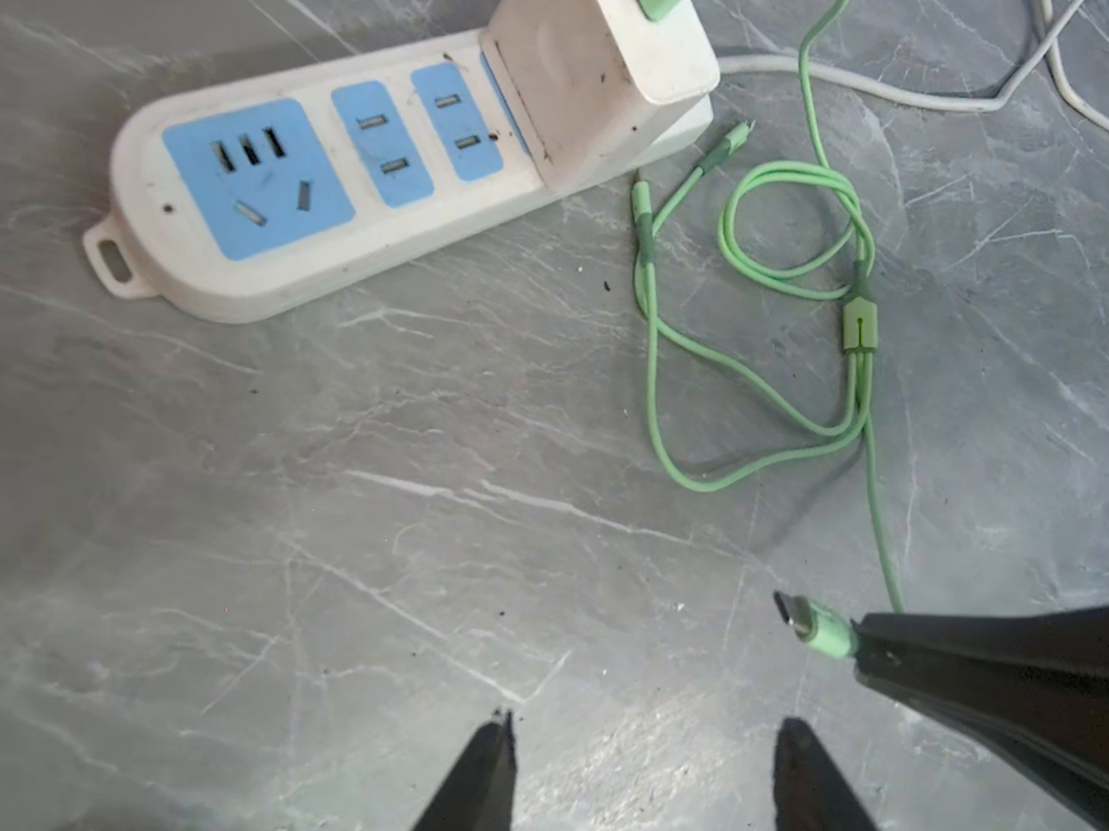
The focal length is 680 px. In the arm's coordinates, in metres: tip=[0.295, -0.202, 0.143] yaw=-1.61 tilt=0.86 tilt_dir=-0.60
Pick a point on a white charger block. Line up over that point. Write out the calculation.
White charger block: pixel (599, 43)
Where the gripper would land: (420, 644)
Offset right in the image ≈ 0.015 m
Offset up in the image ≈ 0.145 m
Image right, in the arm's axes = (cos(yaw), sin(yaw)) = (cos(-1.61), sin(-1.61)) = (-0.039, -0.999)
Image up, in the arm's axes = (-sin(yaw), cos(yaw)) = (0.999, -0.039)
Move = offset right × image right + offset up × image up = 0.015 × (-0.039, -0.999) + 0.145 × (0.999, -0.039) = (0.144, -0.021) m
New position = tip + move = (0.295, -0.202) + (0.144, -0.021) = (0.439, -0.223) m
Distance to move = √(0.144² + (-0.021)²) = 0.146 m
Already lined up (within 0.02 m)? 0.146 ≥ 0.02, so no
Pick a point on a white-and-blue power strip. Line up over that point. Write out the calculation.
White-and-blue power strip: pixel (326, 190)
Where the gripper would land: (420, 644)
Offset right in the image ≈ -0.039 m
Offset up in the image ≈ 0.114 m
Image right, in the arm's axes = (cos(yaw), sin(yaw)) = (cos(-1.61), sin(-1.61)) = (-0.039, -0.999)
Image up, in the arm's axes = (-sin(yaw), cos(yaw)) = (0.999, -0.039)
Move = offset right × image right + offset up × image up = -0.039 × (-0.039, -0.999) + 0.114 × (0.999, -0.039) = (0.115, 0.035) m
New position = tip + move = (0.295, -0.202) + (0.115, 0.035) = (0.410, -0.167) m
Distance to move = √(0.115² + 0.035²) = 0.120 m
Already lined up (within 0.02 m)? 0.120 ≥ 0.02, so no
